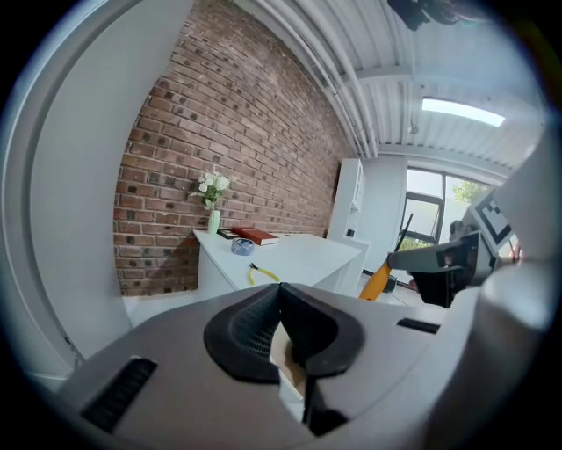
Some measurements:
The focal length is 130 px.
1. How far is the point at column 215, row 290 from where the picture was taken?
44.0 cm
2. Is the point at column 280, row 257 more distant from the camera than 81 cm?
No
3. Pick the farther one: the point at column 276, row 156 or the point at column 230, row 237.
The point at column 276, row 156
4. The point at column 226, row 228 — depth?
78.0 cm
5. The point at column 305, row 204 is how far from the camera?
137.0 cm
6. What depth does the camera see the point at column 384, row 146 at?
221.7 cm
7. Between the point at column 276, row 156 and the point at column 384, row 146, what's the distance?
289.9 cm
